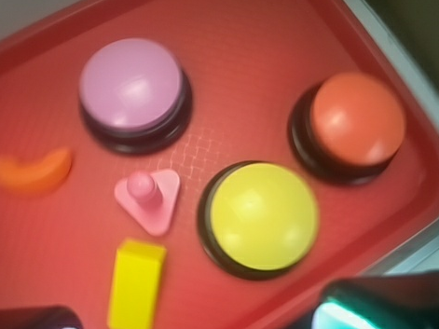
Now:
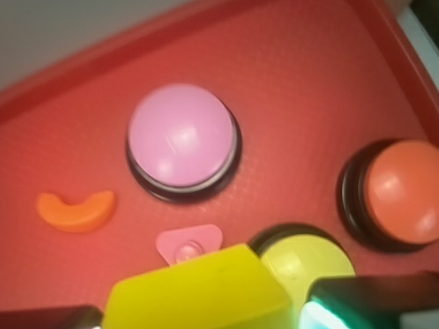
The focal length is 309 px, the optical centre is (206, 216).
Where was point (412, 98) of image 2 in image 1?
[349, 44]
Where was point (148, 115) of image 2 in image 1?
[97, 66]
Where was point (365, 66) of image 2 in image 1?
[302, 21]
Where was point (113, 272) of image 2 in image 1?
[73, 229]
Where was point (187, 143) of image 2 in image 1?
[136, 88]
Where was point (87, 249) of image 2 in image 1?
[45, 209]
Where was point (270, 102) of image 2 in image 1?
[216, 57]
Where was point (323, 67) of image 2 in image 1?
[263, 24]
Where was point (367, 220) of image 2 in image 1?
[318, 148]
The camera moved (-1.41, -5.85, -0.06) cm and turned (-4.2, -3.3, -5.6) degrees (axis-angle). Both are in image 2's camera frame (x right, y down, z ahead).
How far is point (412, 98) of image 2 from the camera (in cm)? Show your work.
Same point in image 1: (349, 44)
Lens distortion: too large to triangulate
Depth ~ 24.0 cm
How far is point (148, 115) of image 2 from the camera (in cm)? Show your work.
Same point in image 1: (97, 66)
Lens distortion: too large to triangulate
Depth ~ 20.5 cm
